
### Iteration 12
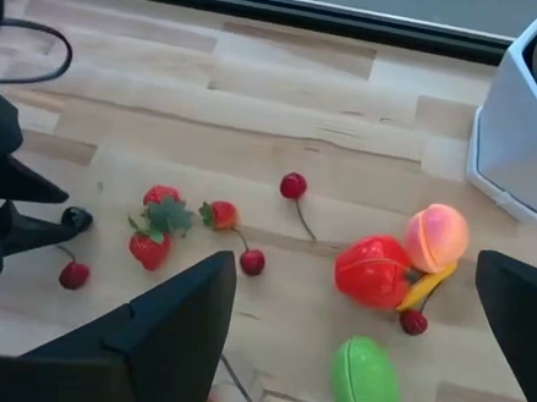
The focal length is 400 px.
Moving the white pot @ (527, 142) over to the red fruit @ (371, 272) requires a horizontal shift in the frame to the left.

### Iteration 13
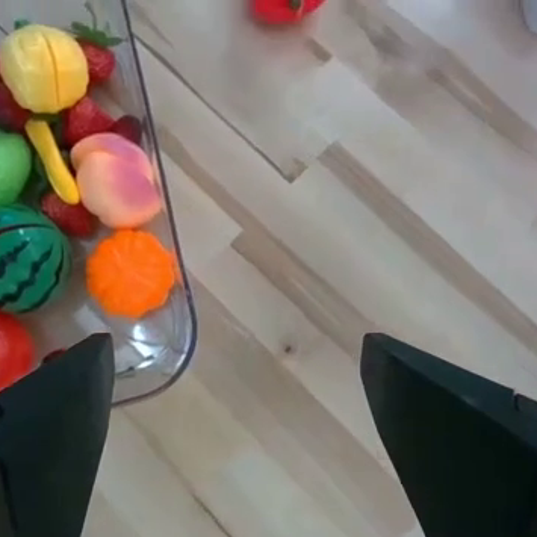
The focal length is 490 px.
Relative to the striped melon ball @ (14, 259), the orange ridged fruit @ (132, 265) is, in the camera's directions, 2.3 inches right, 0.1 inches down and 0.9 inches forward.

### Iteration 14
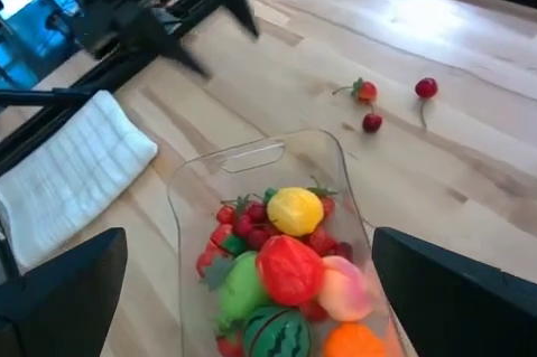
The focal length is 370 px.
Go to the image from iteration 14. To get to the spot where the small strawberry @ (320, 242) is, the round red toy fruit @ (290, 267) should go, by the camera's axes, 1.5 inches right, 0.5 inches up and 2.0 inches forward.
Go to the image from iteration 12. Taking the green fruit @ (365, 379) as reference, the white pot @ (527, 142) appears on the right side in the photo.
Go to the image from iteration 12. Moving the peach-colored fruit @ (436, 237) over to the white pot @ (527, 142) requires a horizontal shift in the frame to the right.
